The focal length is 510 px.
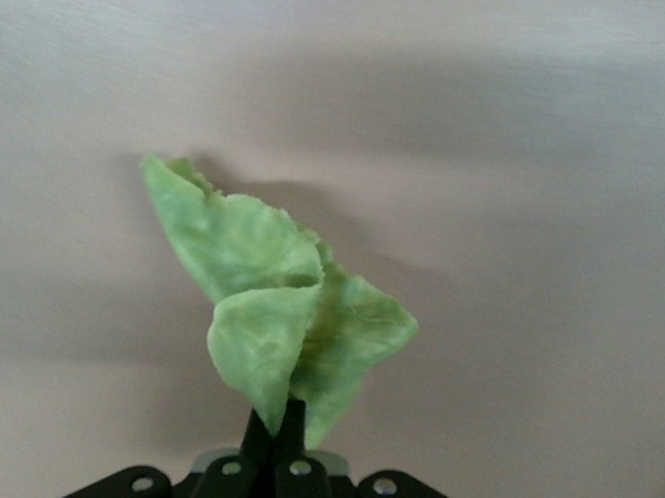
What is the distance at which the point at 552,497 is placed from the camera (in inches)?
9.70

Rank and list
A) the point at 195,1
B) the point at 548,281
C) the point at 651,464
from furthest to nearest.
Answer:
the point at 651,464, the point at 548,281, the point at 195,1

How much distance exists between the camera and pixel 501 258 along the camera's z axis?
0.201 metres

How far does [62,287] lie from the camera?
192mm

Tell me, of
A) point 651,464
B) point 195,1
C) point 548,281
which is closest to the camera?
point 195,1

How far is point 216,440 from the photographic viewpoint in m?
0.222

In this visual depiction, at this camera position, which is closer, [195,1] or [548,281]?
[195,1]

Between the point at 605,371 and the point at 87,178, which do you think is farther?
the point at 605,371

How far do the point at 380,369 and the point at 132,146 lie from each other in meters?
0.132

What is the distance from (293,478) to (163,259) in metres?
0.108

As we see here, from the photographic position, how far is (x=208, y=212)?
157mm

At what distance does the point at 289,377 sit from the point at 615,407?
0.166 m

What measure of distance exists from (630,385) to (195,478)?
0.195 m

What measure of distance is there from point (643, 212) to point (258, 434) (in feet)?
0.542

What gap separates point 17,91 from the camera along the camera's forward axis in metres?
0.167

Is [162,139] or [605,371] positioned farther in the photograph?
[605,371]

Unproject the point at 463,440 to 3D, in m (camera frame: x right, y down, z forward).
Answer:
(0.059, 0.087, 0.231)

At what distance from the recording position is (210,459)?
134mm

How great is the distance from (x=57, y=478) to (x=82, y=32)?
7.53 inches

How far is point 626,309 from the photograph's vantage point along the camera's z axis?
213 mm

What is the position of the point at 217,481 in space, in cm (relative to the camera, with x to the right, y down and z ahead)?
(-2.5, 5.1, 11.1)

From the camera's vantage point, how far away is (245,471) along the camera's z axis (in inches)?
4.51

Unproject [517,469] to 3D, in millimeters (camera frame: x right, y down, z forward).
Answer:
(86, 103, 239)
